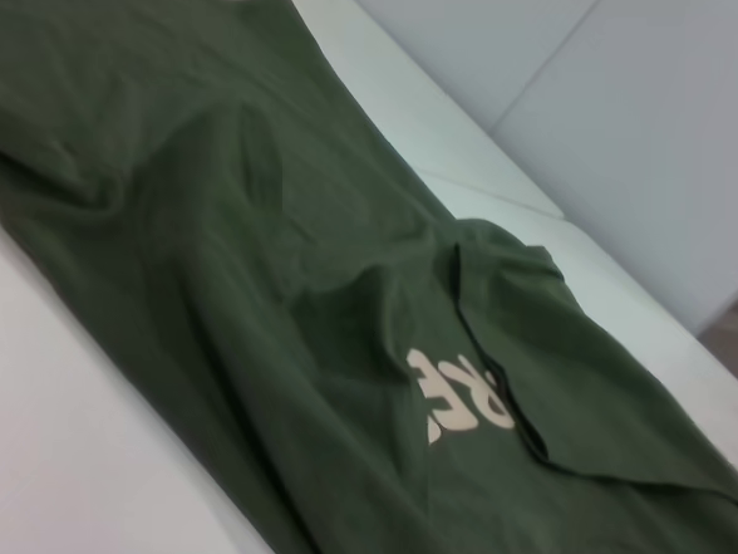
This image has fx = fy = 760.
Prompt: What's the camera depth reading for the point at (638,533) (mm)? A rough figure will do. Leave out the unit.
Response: 402

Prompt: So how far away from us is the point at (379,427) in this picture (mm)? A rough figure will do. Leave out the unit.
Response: 311

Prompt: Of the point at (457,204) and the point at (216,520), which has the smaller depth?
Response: point at (216,520)

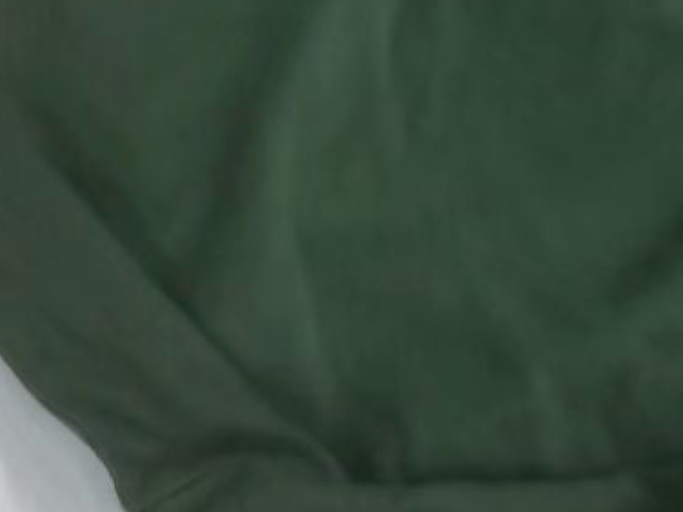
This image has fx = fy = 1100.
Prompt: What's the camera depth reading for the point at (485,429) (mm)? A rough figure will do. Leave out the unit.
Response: 239

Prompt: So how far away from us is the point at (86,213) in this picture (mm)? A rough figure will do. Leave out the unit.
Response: 243

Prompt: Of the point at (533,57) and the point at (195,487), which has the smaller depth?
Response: point at (195,487)

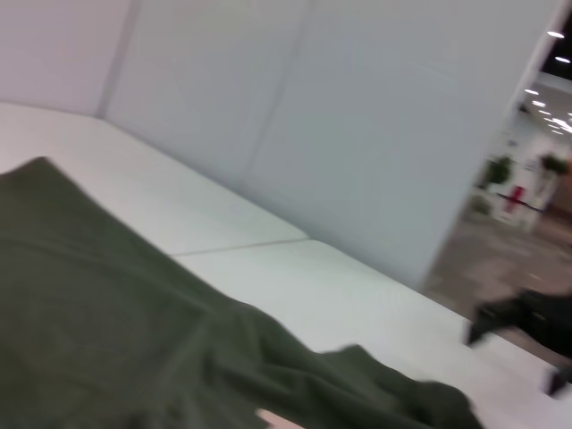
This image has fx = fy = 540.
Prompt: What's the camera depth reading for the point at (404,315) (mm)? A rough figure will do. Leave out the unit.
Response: 736

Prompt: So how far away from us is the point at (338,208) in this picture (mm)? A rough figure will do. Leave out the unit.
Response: 958

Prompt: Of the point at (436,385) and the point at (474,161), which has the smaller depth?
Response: point at (436,385)

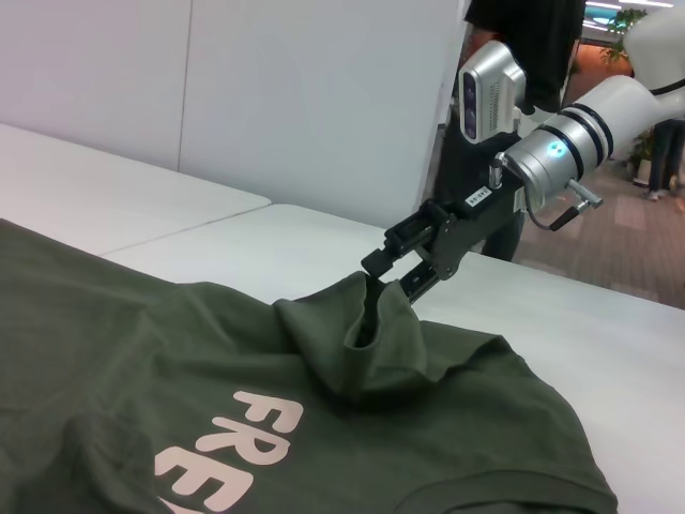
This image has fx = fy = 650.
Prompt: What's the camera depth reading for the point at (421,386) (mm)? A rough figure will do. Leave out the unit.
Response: 427

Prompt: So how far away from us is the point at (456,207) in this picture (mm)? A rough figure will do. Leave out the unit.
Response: 483

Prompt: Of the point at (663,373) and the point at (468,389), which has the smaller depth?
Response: point at (468,389)

